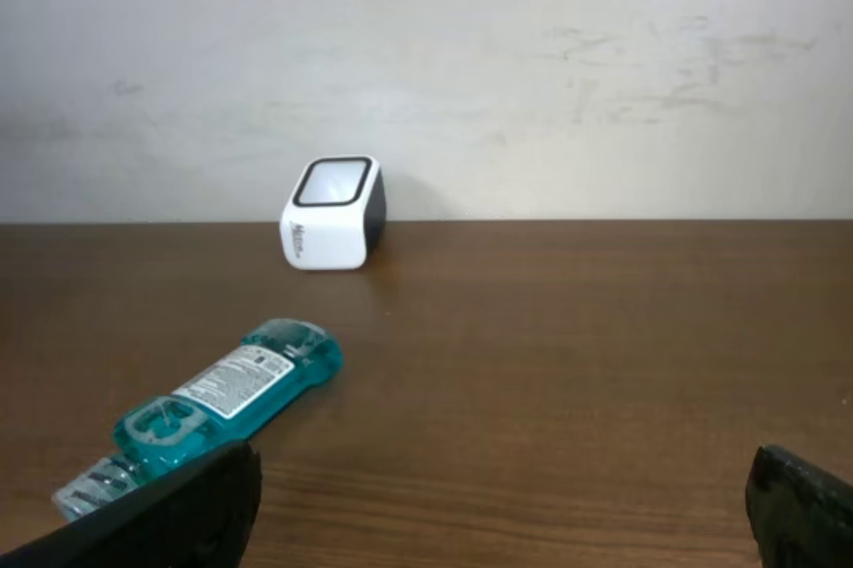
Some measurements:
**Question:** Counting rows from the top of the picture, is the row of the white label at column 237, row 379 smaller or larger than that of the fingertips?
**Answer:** The row number is smaller for the white label at column 237, row 379.

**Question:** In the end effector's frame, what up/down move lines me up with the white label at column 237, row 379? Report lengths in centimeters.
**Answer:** The gripper should go 12.6 cm down.

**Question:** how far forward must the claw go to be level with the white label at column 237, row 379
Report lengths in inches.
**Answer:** Roughly 8.1 in.

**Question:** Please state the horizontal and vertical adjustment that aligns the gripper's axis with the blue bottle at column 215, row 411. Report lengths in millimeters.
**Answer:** Shift 176 mm left and 131 mm down.

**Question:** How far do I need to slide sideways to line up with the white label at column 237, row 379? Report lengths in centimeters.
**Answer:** 17.4 cm left, more or less.

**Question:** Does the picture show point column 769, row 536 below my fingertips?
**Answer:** Yes.

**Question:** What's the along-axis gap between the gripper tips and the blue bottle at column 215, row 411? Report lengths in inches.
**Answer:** Still 7.0 in.

